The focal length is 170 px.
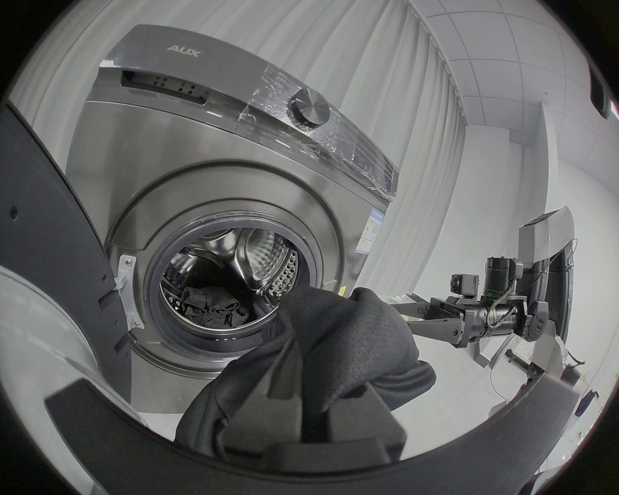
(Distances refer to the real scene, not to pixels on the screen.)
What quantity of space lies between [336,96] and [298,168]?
2.308ft

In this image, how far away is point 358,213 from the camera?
0.339 meters

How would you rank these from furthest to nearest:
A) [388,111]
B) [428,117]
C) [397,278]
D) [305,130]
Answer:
[397,278] → [428,117] → [388,111] → [305,130]

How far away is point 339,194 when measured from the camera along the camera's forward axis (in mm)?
293

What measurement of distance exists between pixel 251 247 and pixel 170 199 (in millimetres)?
395

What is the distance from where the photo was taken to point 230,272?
1.732ft

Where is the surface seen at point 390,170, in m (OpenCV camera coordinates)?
(0.193, -0.182, 0.350)

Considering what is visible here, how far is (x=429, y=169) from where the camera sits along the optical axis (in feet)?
4.068

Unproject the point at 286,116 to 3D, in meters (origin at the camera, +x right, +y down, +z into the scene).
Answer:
(-0.029, -0.173, 0.185)

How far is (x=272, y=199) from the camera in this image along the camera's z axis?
0.238 m

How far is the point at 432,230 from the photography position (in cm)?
174.4

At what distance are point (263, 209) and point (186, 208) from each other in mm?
106

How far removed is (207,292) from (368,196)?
51.2 centimetres

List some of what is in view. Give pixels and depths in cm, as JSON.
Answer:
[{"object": "drum", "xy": [218, 302], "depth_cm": 41.9}]

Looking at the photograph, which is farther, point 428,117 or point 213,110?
point 428,117

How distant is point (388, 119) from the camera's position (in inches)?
31.57

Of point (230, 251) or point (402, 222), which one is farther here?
point (402, 222)

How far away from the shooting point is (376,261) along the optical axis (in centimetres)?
125.2
